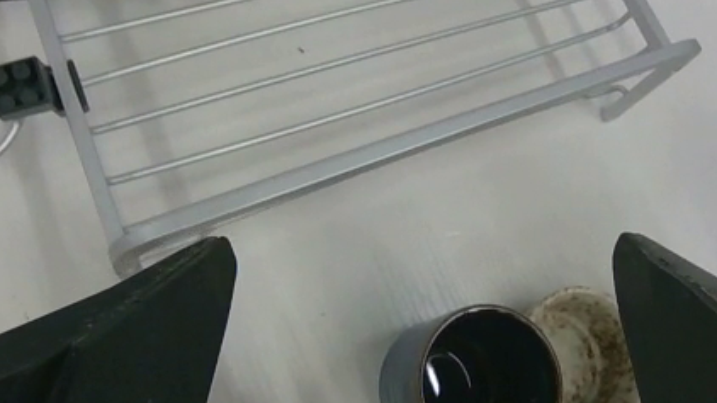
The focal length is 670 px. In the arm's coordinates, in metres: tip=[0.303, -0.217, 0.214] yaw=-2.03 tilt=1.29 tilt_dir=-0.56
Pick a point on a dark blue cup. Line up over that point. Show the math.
Dark blue cup: pixel (485, 390)
Where the gripper would land: (301, 358)
Offset right in the picture: about 0.080 m
Offset up in the picture: about -0.016 m
Picture right, in the arm's axes = (cos(yaw), sin(yaw)) = (cos(-2.03), sin(-2.03)) = (-0.443, -0.896)
Picture up, in the arm's axes = (-sin(yaw), cos(yaw)) = (0.896, -0.443)
Move = offset right * picture right + offset up * picture up = 0.080 * (-0.443, -0.896) + (-0.016) * (0.896, -0.443) = (-0.050, -0.065) m
New position = tip + move = (0.303, -0.217) + (-0.050, -0.065) = (0.253, -0.282) m
Distance to move = sqrt((-0.050)^2 + (-0.065)^2) = 0.082 m
Lined up already (within 0.02 m)? 0.082 >= 0.02, so no
